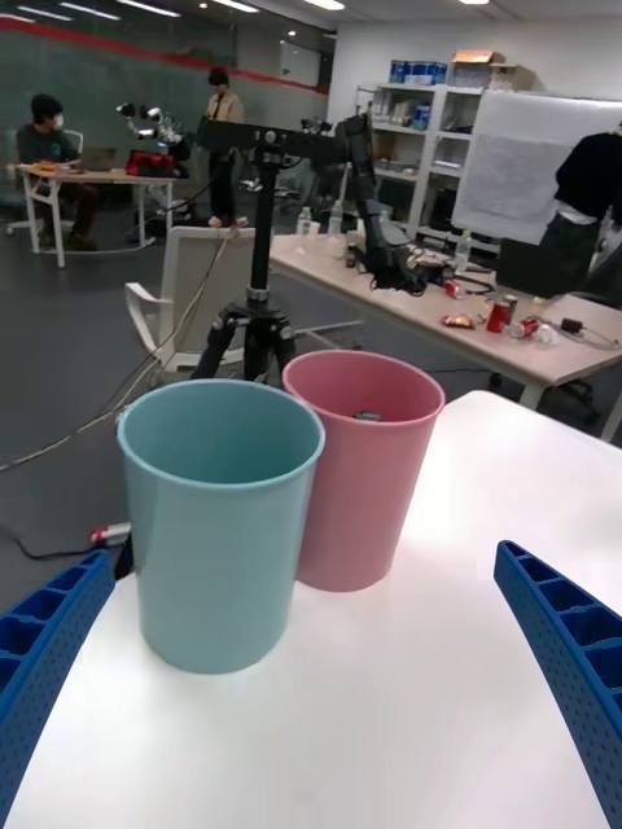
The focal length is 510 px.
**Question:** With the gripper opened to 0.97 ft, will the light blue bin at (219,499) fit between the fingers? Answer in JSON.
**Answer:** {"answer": true}

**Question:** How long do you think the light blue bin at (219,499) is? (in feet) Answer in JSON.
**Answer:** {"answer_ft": 0.9}

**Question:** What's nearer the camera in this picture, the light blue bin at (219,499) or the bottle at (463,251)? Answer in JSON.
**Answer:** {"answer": "light blue bin"}

